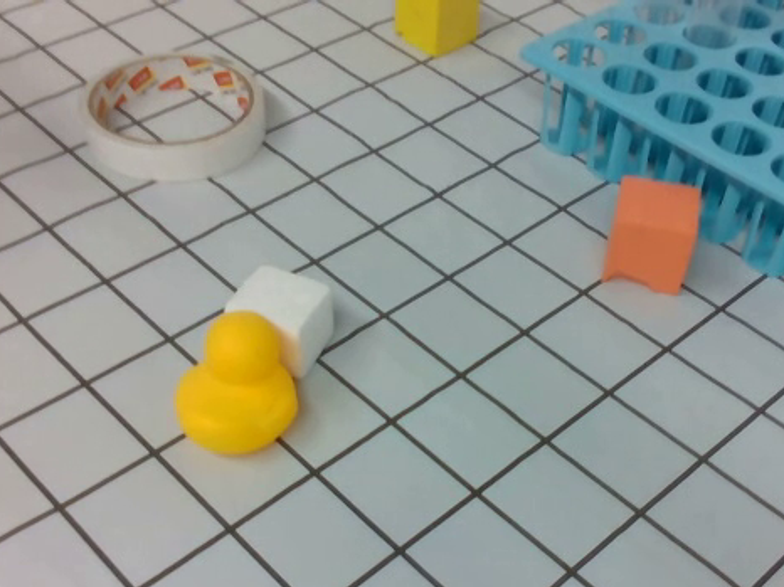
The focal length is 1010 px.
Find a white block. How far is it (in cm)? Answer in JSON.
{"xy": [281, 312], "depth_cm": 41.2}
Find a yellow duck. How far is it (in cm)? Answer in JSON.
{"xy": [236, 389], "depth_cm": 38.7}
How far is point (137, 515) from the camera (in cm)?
37.4
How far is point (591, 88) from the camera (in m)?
0.517
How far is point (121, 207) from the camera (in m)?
0.505
